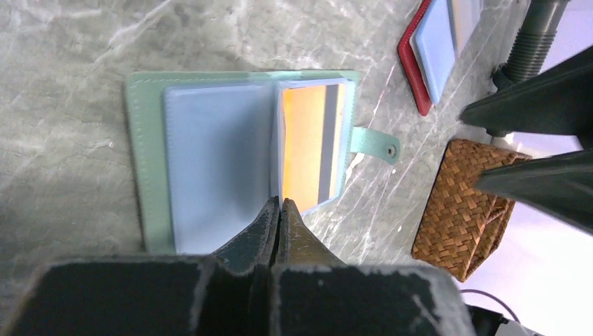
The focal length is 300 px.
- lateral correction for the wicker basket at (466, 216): Right
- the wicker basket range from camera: 16.0 inches
